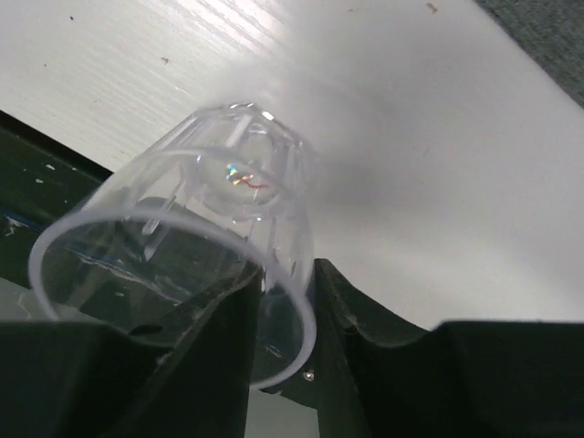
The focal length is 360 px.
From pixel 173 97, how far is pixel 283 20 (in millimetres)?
58

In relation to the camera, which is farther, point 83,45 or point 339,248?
point 339,248

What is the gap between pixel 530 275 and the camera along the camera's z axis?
19.2 centimetres

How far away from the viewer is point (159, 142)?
0.17m

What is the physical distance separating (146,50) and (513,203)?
17.6 centimetres

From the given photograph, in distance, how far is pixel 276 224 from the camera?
0.19 metres

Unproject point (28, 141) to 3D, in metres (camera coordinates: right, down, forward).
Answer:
(-0.133, -0.038, 0.181)

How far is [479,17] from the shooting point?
123 mm

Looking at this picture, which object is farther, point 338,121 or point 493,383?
point 338,121

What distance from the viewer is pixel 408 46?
0.13 meters

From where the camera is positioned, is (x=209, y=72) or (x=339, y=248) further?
(x=339, y=248)

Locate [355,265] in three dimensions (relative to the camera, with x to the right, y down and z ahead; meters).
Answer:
(0.038, 0.028, 0.204)

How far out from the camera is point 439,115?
14.6cm

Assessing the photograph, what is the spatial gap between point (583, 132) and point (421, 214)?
0.07 meters

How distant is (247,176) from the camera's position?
17.2 centimetres

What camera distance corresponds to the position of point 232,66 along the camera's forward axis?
0.473 feet
